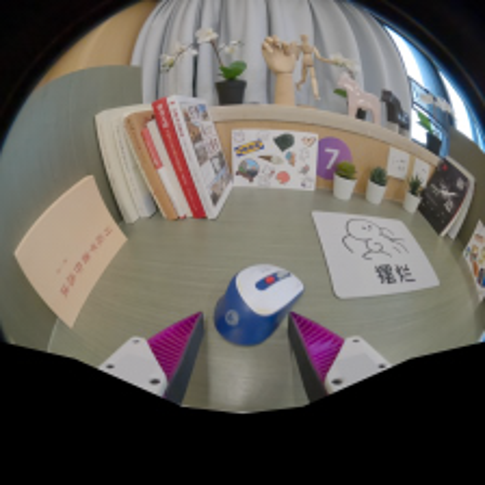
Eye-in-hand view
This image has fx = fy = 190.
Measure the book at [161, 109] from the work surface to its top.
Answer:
22.4 cm
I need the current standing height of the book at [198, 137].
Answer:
22.7 cm
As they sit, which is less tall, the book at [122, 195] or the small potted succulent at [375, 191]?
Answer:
the small potted succulent
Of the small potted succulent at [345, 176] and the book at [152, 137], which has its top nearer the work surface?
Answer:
the small potted succulent
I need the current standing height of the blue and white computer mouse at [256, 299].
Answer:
4.1 cm
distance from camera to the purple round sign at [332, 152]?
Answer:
39.9 cm
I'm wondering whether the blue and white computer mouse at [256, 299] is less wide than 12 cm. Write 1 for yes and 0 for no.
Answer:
1
